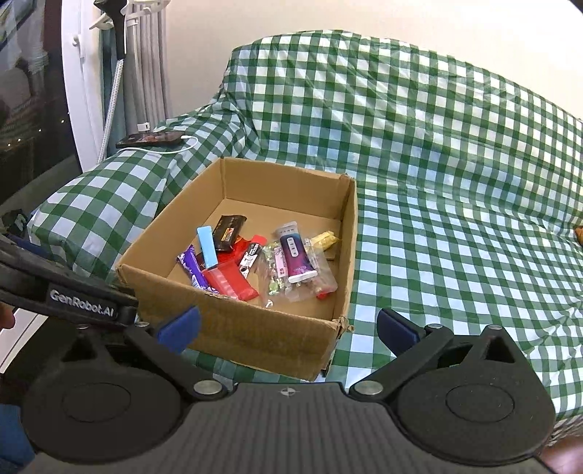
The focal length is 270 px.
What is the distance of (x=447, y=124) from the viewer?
638 millimetres

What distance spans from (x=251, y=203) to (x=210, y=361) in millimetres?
356

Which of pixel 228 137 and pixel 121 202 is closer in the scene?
pixel 121 202

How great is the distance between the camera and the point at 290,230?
47.3cm

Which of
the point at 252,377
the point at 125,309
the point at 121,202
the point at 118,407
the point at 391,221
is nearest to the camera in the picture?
the point at 118,407

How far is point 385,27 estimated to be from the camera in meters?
0.639

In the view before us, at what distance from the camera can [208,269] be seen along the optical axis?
0.411 m

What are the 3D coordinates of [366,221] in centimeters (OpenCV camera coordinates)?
(18.1, -5.3, 61.9)

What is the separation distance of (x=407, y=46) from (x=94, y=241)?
2.918 feet

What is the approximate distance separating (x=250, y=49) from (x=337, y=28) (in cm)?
30.3

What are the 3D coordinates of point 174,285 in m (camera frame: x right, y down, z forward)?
(-0.125, 0.045, 0.278)

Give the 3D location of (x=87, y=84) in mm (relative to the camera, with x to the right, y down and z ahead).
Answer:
(-837, -667, 752)

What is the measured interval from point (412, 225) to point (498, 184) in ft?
1.268

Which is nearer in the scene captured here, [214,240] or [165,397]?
[165,397]

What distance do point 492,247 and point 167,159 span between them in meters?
0.795

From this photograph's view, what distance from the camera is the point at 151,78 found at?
0.852 m

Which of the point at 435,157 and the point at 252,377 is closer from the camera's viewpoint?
the point at 252,377

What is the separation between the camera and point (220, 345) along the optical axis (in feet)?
1.070

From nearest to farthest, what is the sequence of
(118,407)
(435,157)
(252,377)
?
(118,407) < (252,377) < (435,157)

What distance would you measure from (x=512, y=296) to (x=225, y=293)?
1.906 ft

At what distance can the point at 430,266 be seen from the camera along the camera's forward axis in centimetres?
51.0

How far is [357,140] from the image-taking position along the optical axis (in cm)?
72.7

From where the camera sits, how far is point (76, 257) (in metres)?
0.311
